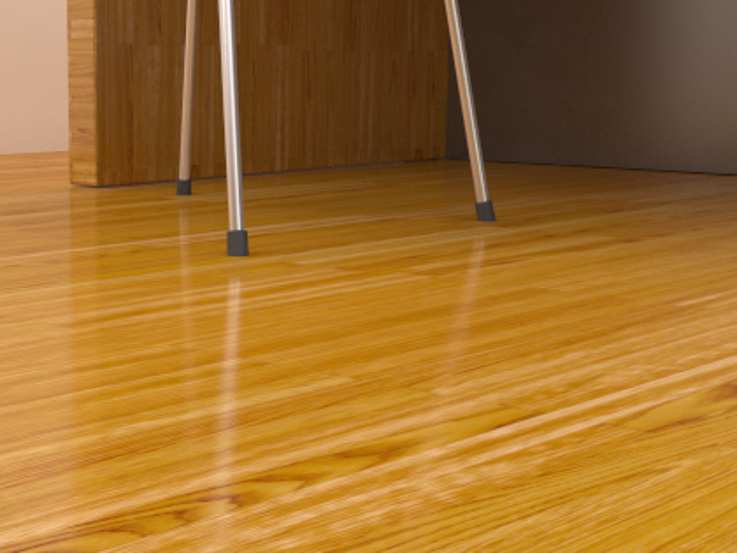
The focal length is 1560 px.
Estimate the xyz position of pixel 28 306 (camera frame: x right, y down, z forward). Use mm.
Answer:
(-217, 19, 980)

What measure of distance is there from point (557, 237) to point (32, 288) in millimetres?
527

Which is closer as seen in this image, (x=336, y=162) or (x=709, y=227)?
(x=709, y=227)

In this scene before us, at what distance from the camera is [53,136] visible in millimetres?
2542

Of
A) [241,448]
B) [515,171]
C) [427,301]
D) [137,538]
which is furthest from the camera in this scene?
[515,171]

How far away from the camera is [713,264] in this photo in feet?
4.07

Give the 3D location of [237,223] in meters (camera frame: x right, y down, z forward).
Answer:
(-0.10, -0.04, 1.25)

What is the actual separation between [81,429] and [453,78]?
1.79m

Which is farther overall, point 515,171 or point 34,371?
point 515,171

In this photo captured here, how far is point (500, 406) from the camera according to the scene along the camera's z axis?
2.38ft

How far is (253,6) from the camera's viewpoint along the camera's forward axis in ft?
6.69

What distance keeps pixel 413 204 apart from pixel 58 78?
3.42ft

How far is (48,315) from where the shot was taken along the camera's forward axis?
948mm

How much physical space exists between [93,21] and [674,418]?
4.12 ft

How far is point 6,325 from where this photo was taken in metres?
0.91

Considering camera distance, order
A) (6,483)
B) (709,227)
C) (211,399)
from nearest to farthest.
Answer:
1. (6,483)
2. (211,399)
3. (709,227)

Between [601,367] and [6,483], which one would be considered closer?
[6,483]

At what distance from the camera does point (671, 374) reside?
2.65ft

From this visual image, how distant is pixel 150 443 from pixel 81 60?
1.27 metres

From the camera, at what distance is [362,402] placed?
0.73 m

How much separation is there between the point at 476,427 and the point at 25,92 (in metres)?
1.93

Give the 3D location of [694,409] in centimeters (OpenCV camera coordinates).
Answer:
(15, 6, 73)

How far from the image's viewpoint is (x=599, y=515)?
0.56 m
